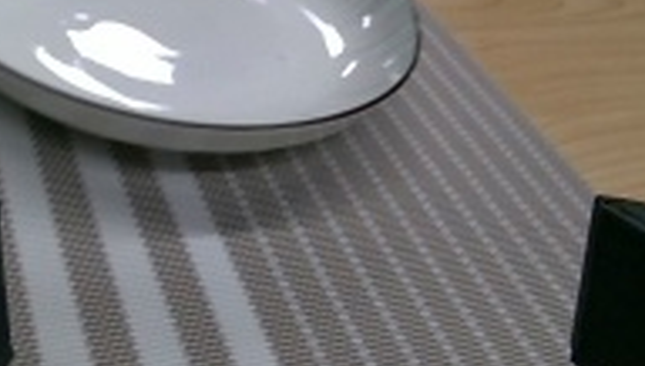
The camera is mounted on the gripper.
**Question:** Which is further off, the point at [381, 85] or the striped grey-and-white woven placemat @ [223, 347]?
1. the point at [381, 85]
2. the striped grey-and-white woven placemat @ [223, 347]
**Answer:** 1

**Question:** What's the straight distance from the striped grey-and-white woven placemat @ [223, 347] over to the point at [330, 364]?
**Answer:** 0.028m

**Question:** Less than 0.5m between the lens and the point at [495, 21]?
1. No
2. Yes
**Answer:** 2

